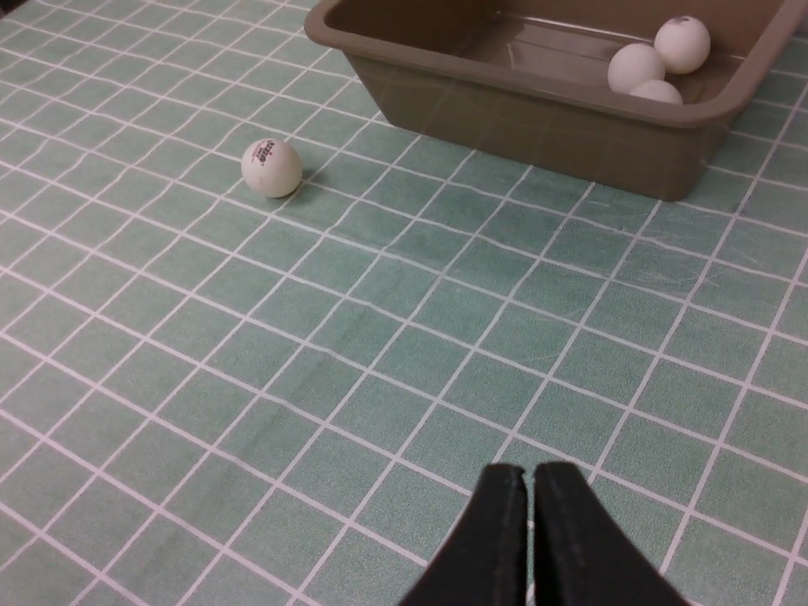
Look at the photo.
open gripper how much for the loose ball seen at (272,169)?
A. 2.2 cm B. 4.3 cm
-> B
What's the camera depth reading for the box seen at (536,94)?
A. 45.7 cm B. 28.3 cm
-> A
